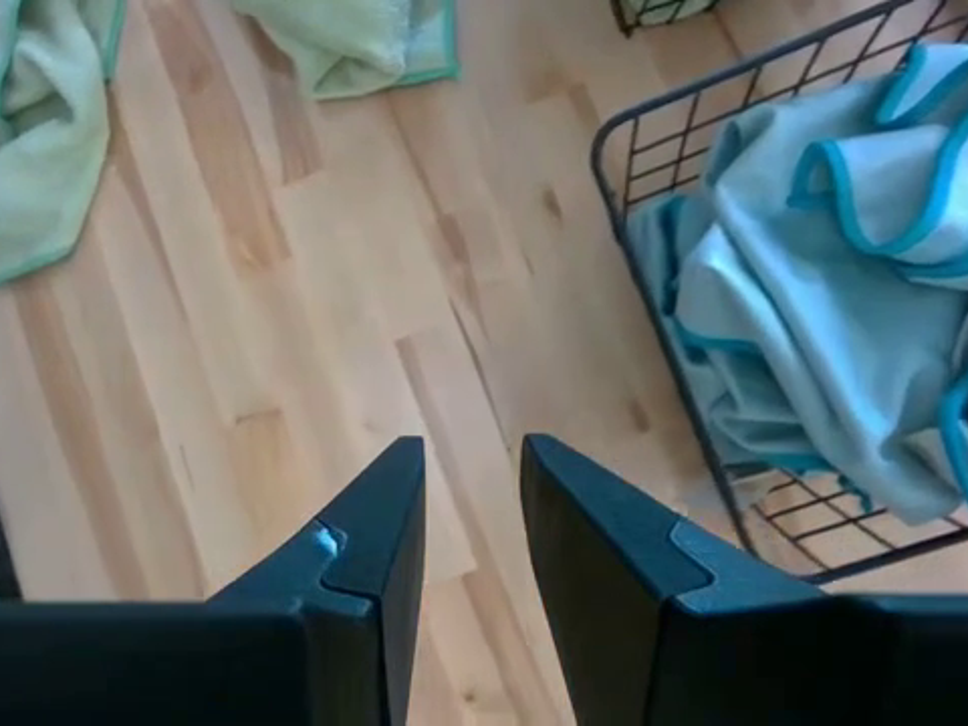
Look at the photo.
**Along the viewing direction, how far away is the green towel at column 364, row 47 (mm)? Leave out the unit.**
402

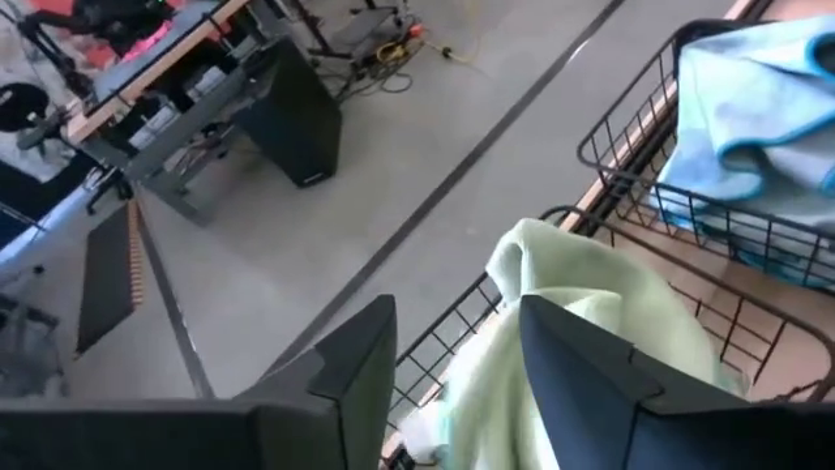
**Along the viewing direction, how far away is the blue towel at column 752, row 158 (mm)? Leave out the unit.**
336

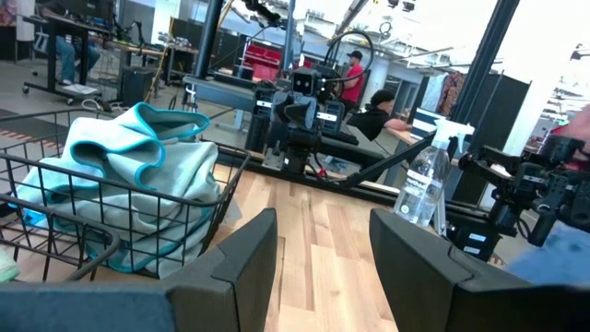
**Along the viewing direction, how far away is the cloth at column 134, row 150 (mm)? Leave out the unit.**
349

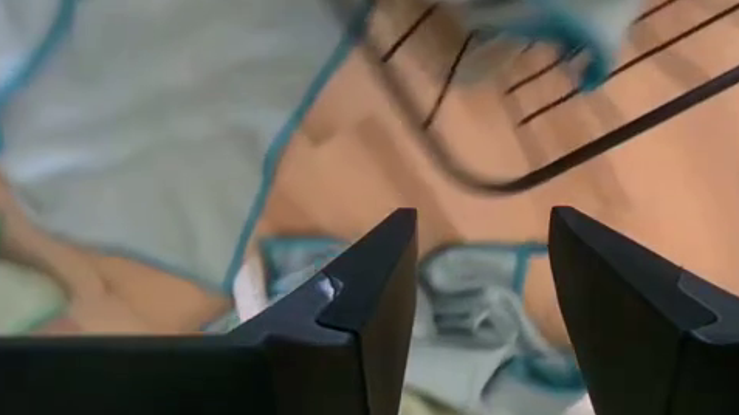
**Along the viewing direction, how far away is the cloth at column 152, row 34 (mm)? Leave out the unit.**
274

